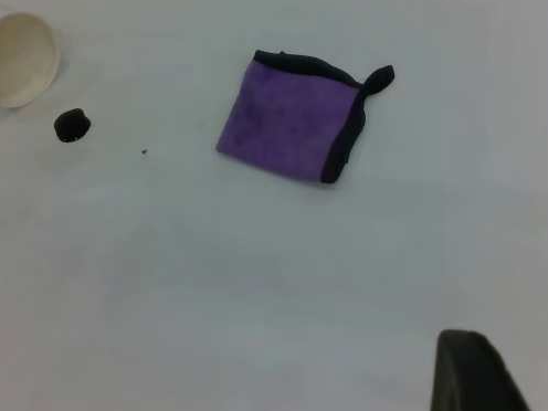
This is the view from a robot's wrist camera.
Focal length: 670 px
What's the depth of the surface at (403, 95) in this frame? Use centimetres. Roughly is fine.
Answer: 61 centimetres
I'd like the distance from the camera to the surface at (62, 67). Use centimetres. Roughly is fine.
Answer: 64 centimetres
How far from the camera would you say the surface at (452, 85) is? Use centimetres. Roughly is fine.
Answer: 61 centimetres
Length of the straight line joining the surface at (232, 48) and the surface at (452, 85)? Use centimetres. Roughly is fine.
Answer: 21 centimetres
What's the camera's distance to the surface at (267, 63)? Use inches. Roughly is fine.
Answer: 25 inches
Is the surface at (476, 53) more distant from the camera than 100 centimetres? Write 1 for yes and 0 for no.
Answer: 0
